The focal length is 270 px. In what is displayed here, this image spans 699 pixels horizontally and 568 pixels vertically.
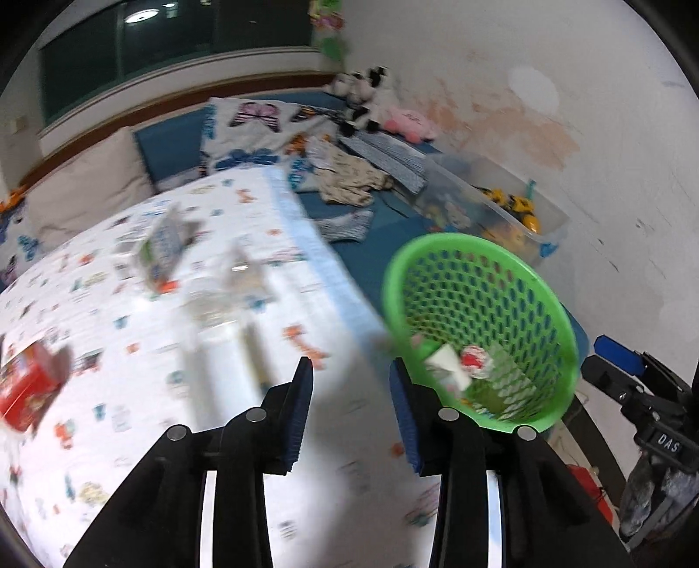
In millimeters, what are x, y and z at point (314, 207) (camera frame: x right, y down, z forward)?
(-118, -312, 894)

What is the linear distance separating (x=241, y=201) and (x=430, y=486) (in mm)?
427

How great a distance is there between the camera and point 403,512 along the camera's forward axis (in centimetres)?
14.8

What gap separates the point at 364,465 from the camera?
17.1 cm

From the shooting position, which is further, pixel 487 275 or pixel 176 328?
pixel 487 275

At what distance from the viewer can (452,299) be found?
1.366ft

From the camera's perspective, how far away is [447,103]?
2.676ft

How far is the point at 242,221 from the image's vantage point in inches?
13.42

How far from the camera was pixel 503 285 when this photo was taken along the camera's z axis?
1.181ft

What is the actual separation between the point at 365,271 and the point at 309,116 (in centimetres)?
77.6

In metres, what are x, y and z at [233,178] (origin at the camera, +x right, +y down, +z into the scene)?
(-0.210, -0.219, 0.427)

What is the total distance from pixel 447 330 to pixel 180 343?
16.49 inches

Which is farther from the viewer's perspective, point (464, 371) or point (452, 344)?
point (452, 344)

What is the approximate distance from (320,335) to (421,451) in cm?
18.1

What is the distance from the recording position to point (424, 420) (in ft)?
0.253

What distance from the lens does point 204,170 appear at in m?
0.890

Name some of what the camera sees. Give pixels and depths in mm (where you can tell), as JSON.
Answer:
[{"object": "green mesh basket", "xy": [481, 279]}, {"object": "red box", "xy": [31, 388]}, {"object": "milk carton", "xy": [164, 251], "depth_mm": 257}, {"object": "clear plastic bottle", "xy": [219, 302]}, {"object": "patterned tablecloth", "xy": [131, 331], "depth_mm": 216}]

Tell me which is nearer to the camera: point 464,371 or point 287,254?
point 287,254
